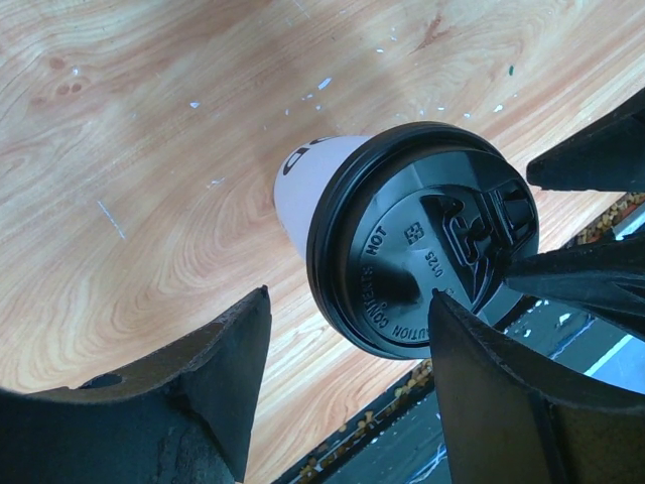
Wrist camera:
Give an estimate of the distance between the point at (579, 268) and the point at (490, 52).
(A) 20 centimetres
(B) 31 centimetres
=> (A)
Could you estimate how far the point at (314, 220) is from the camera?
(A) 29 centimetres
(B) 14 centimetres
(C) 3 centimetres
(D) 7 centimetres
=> (B)
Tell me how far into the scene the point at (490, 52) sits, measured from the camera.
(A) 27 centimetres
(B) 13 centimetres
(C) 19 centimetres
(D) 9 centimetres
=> (A)
